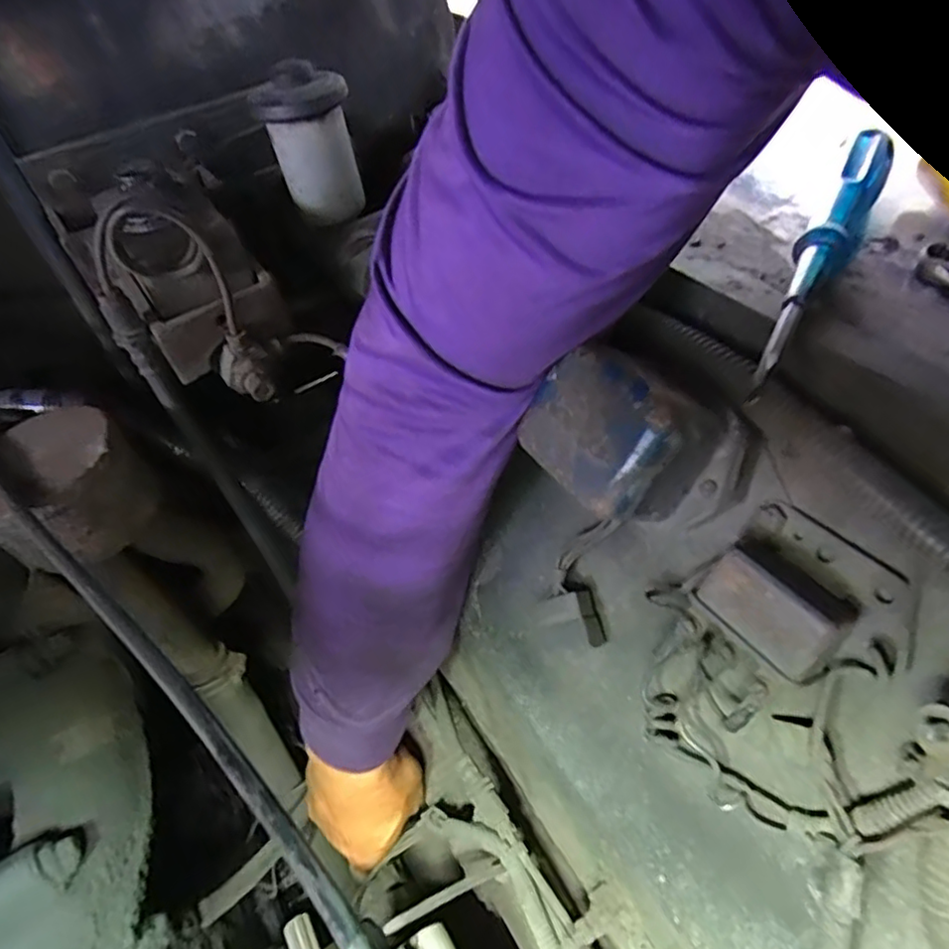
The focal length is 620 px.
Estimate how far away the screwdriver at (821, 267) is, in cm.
26.7
